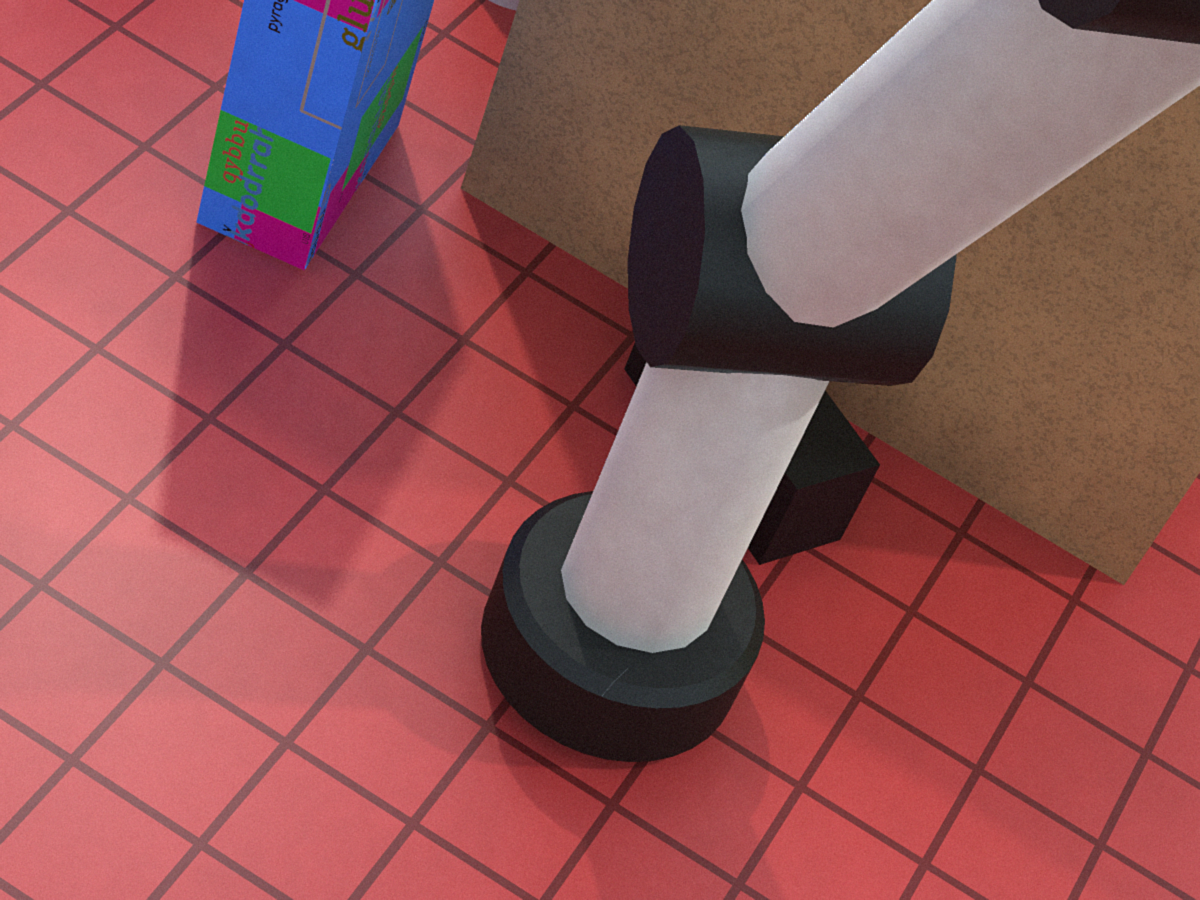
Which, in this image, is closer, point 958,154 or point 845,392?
point 958,154

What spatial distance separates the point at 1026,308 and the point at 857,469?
7.3 cm

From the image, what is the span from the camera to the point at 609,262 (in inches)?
34.89

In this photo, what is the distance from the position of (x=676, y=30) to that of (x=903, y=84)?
0.287 m

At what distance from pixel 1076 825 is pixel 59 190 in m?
0.378

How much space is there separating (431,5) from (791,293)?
29.0cm

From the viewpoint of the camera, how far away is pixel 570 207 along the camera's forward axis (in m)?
0.880

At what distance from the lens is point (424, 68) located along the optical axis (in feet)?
3.070

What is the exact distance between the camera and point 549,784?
746mm

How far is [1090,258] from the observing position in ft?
2.595

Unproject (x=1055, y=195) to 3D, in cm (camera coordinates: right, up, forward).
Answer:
(13.6, 7.6, 78.4)

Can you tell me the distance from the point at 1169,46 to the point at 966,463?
40.4cm

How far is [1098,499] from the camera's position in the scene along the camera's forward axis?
844 millimetres

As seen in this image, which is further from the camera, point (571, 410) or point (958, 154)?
point (571, 410)

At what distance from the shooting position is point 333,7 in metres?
0.777

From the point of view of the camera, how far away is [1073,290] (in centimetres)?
80.1

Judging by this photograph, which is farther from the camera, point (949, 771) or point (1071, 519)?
point (1071, 519)

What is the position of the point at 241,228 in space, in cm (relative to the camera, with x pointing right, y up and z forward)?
(-11.6, 7.2, 84.9)

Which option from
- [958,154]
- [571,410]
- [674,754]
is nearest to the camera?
[958,154]

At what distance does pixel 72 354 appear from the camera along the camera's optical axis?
804mm

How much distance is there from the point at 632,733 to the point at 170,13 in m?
0.332

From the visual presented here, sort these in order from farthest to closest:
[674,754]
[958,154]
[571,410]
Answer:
[571,410] → [674,754] → [958,154]

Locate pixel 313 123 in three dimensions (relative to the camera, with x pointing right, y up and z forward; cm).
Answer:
(-8.8, 10.1, 81.0)
